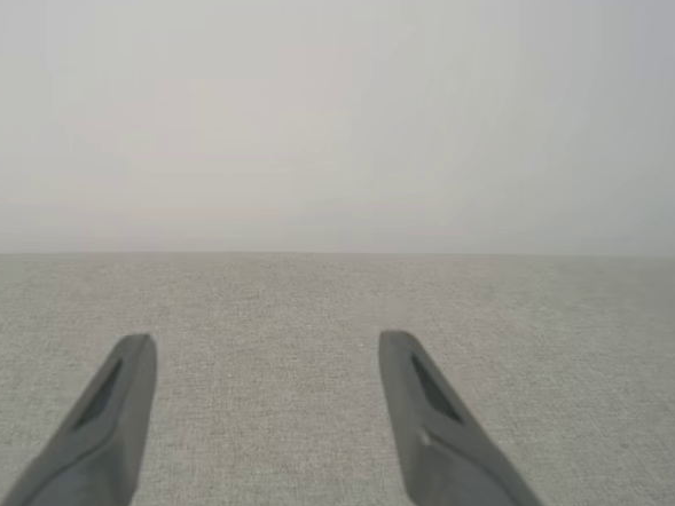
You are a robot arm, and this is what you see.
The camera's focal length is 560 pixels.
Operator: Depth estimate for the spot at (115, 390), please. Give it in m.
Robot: Looks like 0.085 m.
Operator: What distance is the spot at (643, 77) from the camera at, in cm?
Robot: The camera is 68.4 cm from the spot at (643, 77).
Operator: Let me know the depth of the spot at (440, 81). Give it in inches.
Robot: Around 24.9 in.
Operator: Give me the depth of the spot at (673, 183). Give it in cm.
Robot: Roughly 76.2 cm from the viewpoint.
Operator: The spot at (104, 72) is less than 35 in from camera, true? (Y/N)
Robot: Y.
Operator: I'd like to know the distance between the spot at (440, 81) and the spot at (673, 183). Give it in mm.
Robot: It's about 357 mm.
